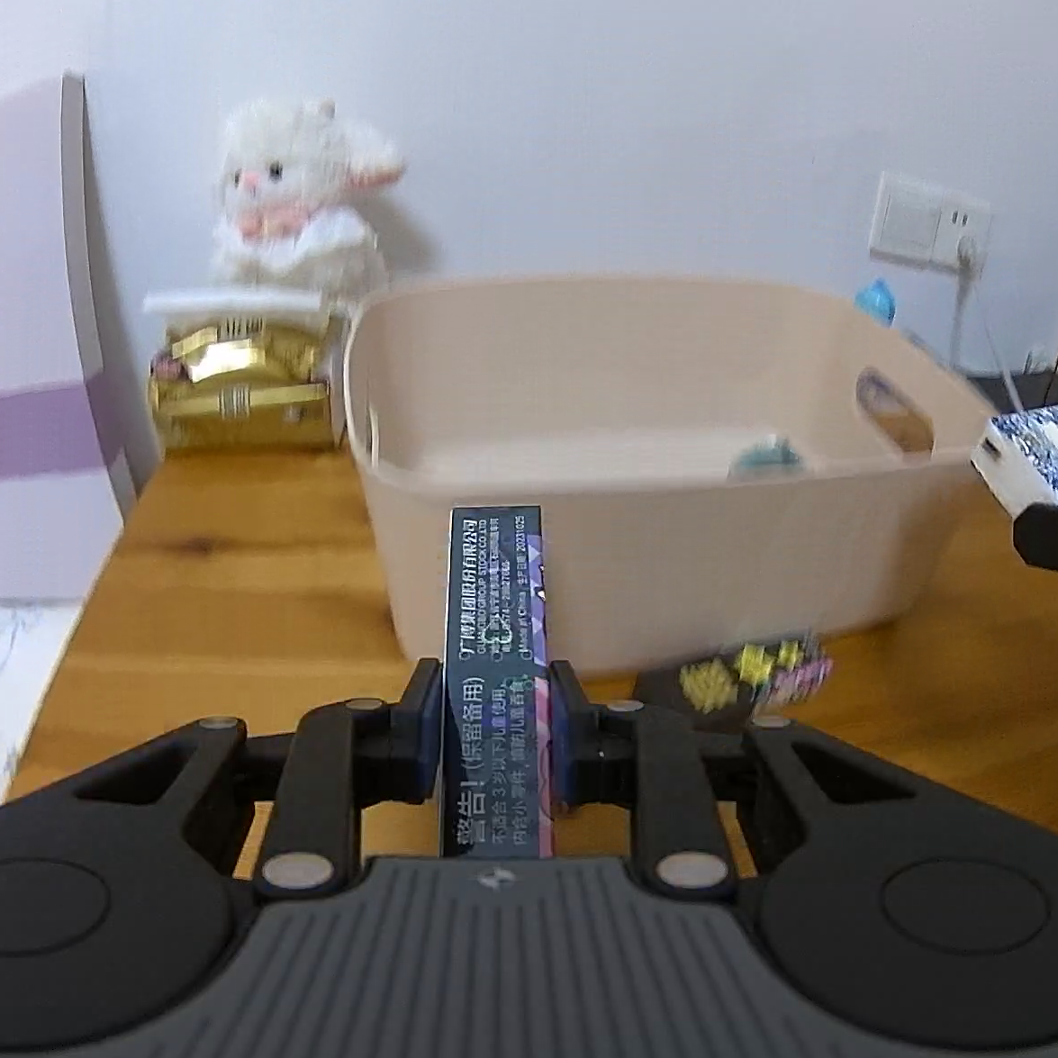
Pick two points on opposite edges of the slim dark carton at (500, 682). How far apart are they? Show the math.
Physical span ≈ 2.1 cm
Opposite edges: (444, 682), (547, 682)
Apparent span = 547 - 444 = 103 px
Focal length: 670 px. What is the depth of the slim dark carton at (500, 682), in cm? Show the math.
Depth = focal length * physical span / apparent span = 670 * 2.1 / 103 = 13.7 cm
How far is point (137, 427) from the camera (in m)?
0.64
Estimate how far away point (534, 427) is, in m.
0.42
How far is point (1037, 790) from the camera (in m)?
0.23
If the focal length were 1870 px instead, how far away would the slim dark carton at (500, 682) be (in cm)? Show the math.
Depth = focal length * physical span / apparent span = 1870 * 2.1 / 103 = 38.1 cm
